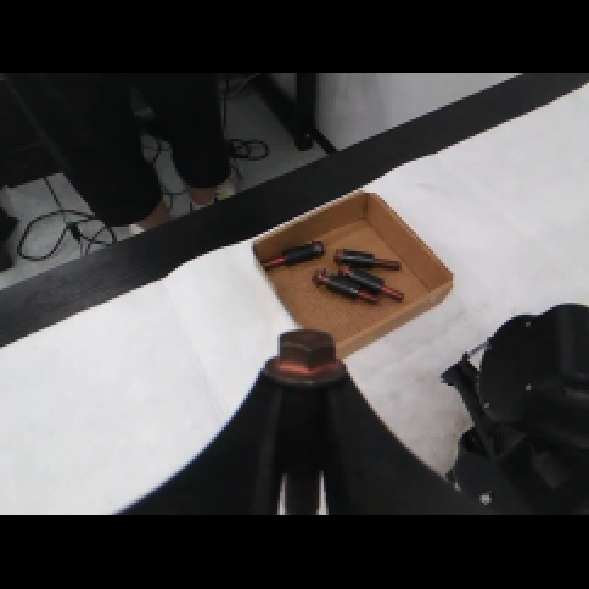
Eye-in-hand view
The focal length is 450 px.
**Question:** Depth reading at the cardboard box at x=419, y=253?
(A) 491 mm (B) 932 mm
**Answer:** A

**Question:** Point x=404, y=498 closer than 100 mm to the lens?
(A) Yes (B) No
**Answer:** A

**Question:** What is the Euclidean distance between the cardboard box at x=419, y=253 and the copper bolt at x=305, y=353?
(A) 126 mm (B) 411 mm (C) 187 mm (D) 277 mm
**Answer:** B

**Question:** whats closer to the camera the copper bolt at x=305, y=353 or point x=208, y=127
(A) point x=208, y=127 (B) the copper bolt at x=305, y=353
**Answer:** B

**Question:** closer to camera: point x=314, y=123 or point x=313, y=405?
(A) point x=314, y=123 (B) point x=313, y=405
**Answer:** B

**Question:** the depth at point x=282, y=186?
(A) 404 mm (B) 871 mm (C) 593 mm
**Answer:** C

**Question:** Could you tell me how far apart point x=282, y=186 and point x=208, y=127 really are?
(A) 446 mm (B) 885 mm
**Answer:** A

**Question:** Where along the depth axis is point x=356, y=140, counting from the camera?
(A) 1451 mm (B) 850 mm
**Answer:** A

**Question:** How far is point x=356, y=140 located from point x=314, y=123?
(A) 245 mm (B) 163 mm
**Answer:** A

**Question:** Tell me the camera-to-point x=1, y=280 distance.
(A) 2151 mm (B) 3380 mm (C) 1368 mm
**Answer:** C

